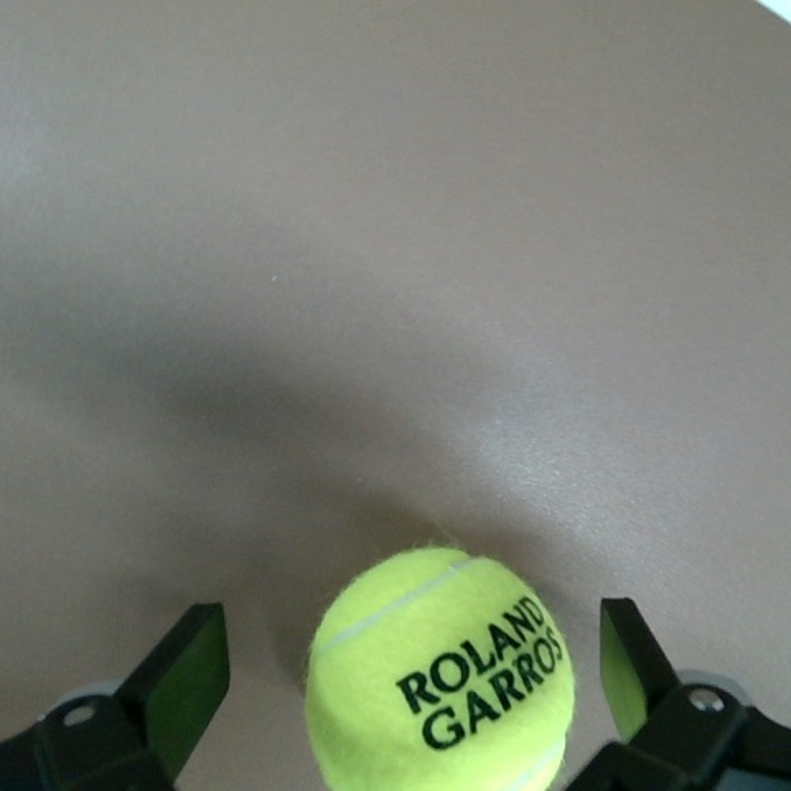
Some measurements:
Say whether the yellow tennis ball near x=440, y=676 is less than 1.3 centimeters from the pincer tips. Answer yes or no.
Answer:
no
